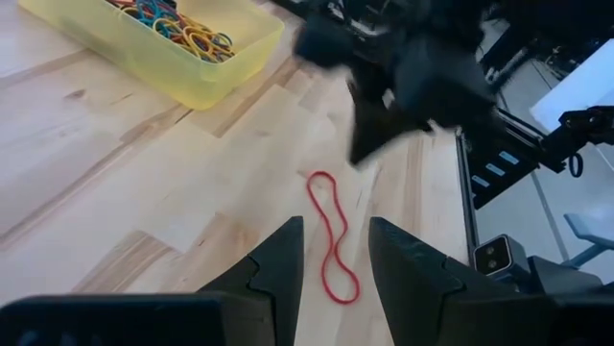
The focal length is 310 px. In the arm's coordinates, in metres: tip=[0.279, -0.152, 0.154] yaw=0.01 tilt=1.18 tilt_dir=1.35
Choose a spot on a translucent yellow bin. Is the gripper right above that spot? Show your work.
Translucent yellow bin: pixel (197, 81)
Spot straight below the gripper: (211, 344)
Gap right in the image: about -0.077 m
Gap up in the image: about 0.219 m
Image right, in the arm's axes = (cos(yaw), sin(yaw)) = (cos(0.01), sin(0.01)) = (1.000, 0.010)
Image up, in the arm's axes = (-sin(yaw), cos(yaw)) = (-0.010, 1.000)
Move = gap right * image right + gap up * image up = -0.077 * (1.000, 0.010) + 0.219 * (-0.010, 1.000) = (-0.079, 0.218) m
Goal = tip + move = (0.279, -0.152) + (-0.079, 0.218) = (0.200, 0.066) m
Distance to move = sqrt((-0.079)^2 + 0.218^2) = 0.232 m
Lined up (within 0.02 m)? 0.232 >= 0.02, so no
